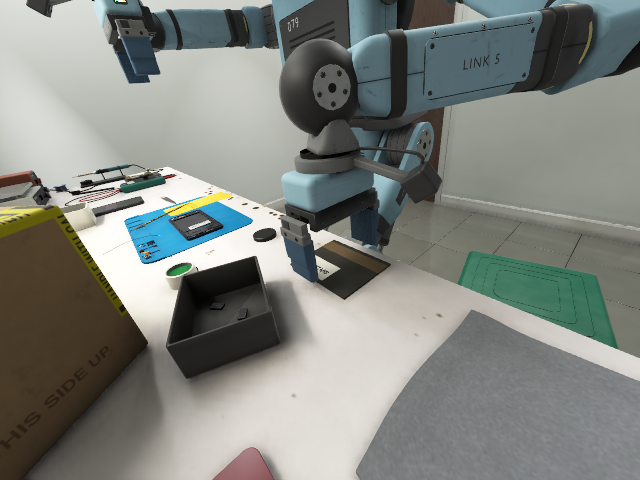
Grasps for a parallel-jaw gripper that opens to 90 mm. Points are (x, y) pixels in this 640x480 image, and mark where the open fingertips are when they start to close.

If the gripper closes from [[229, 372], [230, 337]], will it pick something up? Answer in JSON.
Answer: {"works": true}

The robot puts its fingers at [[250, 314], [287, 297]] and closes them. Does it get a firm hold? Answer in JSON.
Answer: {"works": true}

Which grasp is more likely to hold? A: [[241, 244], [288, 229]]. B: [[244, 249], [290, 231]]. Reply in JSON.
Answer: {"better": "A", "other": "slips"}

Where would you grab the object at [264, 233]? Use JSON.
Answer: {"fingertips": [[247, 240], [282, 232]]}

